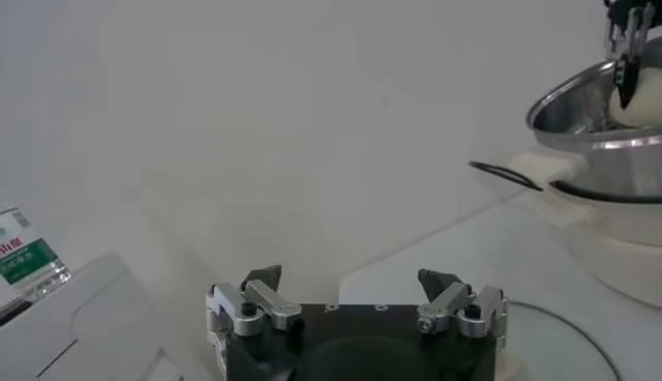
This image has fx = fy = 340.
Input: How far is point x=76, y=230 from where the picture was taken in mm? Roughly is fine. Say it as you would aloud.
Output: seven hundred eighteen millimetres
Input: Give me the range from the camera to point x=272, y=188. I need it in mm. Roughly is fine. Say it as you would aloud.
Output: six hundred ninety-seven millimetres
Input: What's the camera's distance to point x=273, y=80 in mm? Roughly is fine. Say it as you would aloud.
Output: six hundred thirty-two millimetres
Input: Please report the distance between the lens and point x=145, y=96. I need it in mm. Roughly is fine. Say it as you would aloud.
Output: six hundred thirty-eight millimetres
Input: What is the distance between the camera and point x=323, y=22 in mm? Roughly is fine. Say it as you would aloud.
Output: six hundred three millimetres
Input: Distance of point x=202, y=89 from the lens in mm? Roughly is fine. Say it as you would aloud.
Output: six hundred thirty-five millimetres
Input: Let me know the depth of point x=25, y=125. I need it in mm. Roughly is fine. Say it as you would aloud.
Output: six hundred fifty-one millimetres
